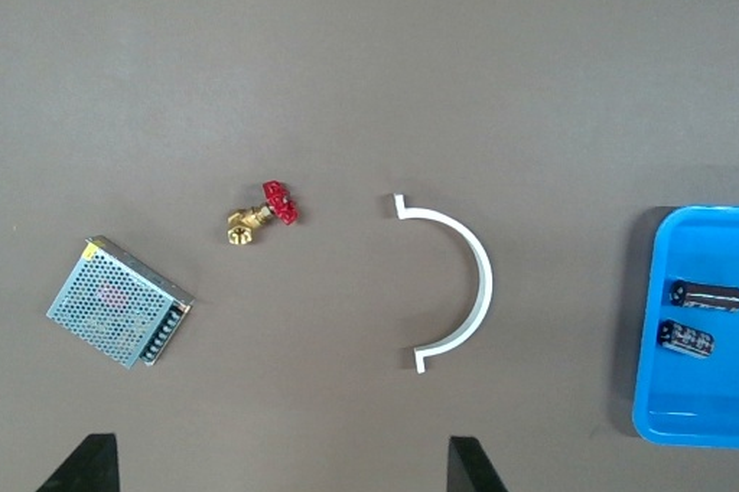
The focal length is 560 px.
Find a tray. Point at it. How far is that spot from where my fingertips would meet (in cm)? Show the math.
Where the fingertips would meet: pixel (282, 467), depth ≈ 16.4 cm
Tray: pixel (718, 417), depth ≈ 62.9 cm
Ahead = object depth - fingertip depth = 62.9 - 16.4 = 46.5 cm
Right of the fingertips ≈ 46.4 cm
Down from the fingertips ≈ 12.1 cm
Distance = √(ahead² + right² + down²) = √(46.5² + 46.4² + 12.1²) = 66.8 cm
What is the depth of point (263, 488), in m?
0.673
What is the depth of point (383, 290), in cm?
62.9
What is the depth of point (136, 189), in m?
0.622
